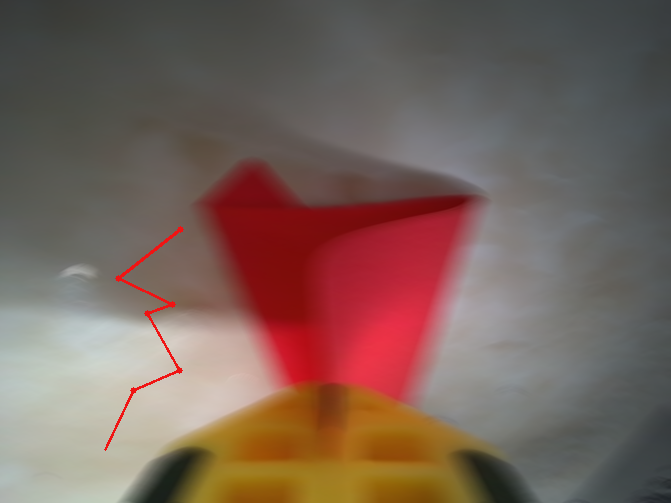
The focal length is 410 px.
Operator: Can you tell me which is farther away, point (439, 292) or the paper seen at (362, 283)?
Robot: Point (439, 292) is further away.
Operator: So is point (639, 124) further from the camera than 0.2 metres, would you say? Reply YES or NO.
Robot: NO
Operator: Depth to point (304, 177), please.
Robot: Looks like 0.093 metres.
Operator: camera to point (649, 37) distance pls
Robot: Point (649, 37) sits about 0.123 metres away.
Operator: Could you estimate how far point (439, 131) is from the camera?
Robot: Maybe 0.104 metres.
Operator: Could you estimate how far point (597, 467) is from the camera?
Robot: Roughly 0.488 metres.
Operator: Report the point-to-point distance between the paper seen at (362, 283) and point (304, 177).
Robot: About 0.037 metres.
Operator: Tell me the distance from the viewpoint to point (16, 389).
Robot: Maybe 0.086 metres.
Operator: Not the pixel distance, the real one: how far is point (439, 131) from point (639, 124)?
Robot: My estimate is 0.094 metres.
